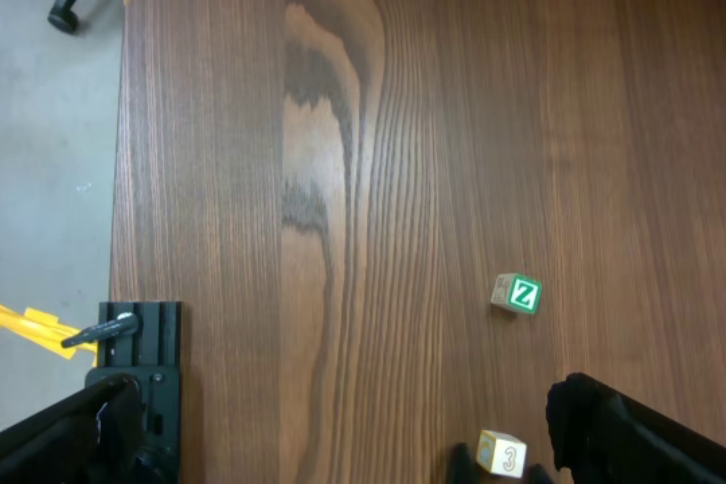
[request] Shifting the gripper to the camera's right: is that moving closer to the green-faced cube located at [516, 293]?
[reply] Yes.
[request] If the gripper's lateral error is its position minus the green-faced cube located at [516, 293]'s, with leftward positive in the camera view, is that error negative or positive?
[reply] Positive.
